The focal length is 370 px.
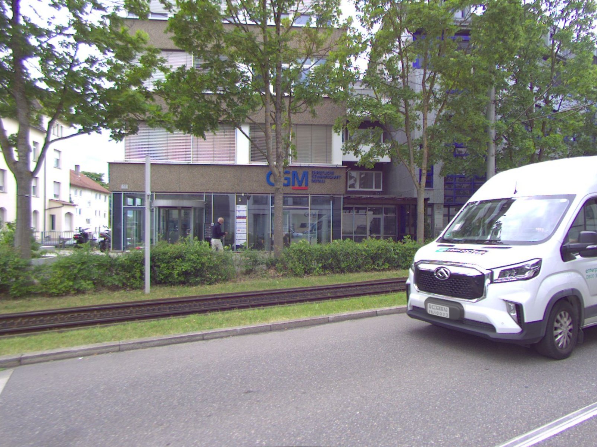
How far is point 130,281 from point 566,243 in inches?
343

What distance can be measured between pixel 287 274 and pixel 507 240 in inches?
266

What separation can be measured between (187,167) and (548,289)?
16072 millimetres

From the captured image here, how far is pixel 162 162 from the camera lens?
17680 millimetres

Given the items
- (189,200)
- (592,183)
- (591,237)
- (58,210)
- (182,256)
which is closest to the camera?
(591,237)

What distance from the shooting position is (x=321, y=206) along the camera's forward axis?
60.3 ft

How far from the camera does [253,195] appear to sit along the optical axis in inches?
712

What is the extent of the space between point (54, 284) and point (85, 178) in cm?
6149

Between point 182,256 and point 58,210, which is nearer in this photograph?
point 182,256

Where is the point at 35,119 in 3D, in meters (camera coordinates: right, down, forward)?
(-7.83, -2.99, 10.99)

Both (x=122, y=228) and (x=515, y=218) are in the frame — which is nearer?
(x=515, y=218)

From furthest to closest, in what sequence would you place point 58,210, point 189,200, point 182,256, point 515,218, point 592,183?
point 58,210 → point 189,200 → point 182,256 → point 515,218 → point 592,183

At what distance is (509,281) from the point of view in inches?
179

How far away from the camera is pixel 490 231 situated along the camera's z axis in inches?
271

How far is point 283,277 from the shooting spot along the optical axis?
1054 centimetres

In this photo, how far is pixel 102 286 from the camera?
8586mm

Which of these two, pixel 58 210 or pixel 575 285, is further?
pixel 58 210

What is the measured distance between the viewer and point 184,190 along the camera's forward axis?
58.6 ft

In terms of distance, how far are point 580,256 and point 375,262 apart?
8.12 meters

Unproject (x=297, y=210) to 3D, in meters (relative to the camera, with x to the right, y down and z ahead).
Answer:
(-0.04, -0.66, 18.86)

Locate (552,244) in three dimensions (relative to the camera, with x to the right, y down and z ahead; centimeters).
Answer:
(321, 26, 463)

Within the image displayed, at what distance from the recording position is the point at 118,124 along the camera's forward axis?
907cm

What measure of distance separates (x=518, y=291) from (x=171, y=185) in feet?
52.8
